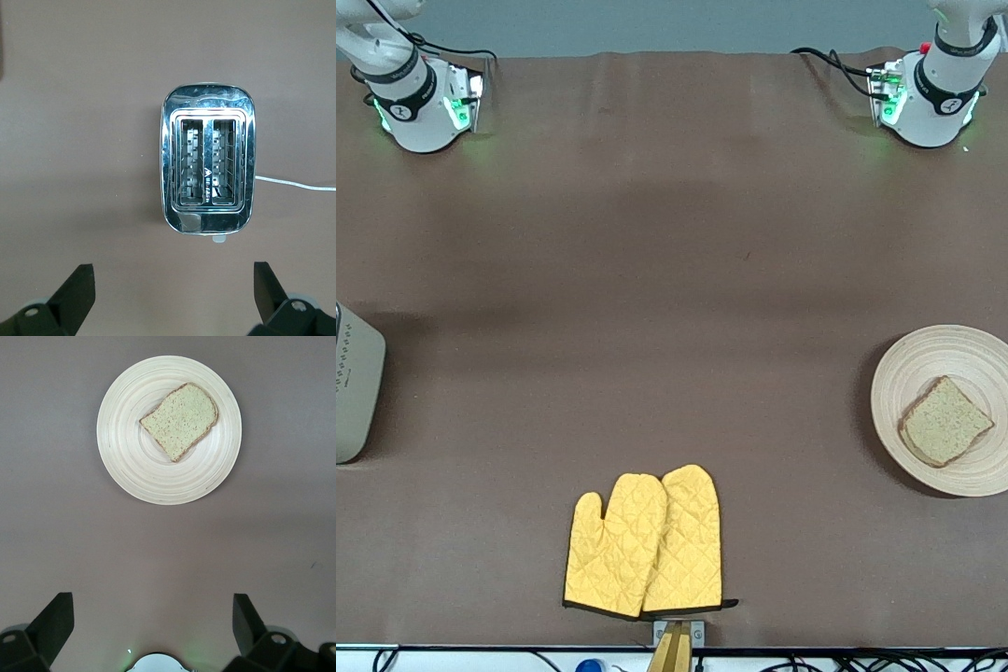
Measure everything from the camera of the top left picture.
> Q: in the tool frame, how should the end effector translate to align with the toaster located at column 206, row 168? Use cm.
4 cm to the right, 3 cm up
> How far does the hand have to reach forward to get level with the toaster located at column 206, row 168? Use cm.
Around 28 cm
